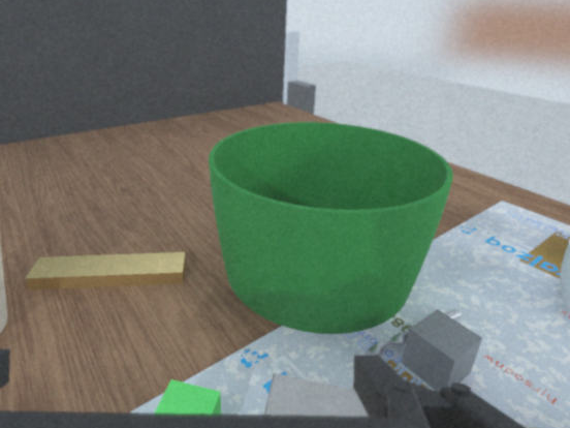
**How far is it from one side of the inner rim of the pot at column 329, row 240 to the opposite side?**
15.7 centimeters.

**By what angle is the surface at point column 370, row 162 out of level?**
85°.

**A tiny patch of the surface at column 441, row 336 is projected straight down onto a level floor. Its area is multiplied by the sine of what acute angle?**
90°.

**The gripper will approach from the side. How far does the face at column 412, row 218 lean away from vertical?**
2°.

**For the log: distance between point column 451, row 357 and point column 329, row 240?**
8.7 centimeters.

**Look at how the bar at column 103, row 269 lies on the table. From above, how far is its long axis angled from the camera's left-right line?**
8°.

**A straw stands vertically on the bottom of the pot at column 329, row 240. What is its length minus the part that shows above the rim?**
9.0 centimeters.

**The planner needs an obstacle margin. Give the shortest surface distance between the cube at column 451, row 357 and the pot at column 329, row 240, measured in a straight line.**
2.3 centimeters.

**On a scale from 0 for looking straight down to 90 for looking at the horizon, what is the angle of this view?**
61°.

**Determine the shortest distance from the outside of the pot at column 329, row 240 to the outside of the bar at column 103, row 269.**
3.1 centimeters.

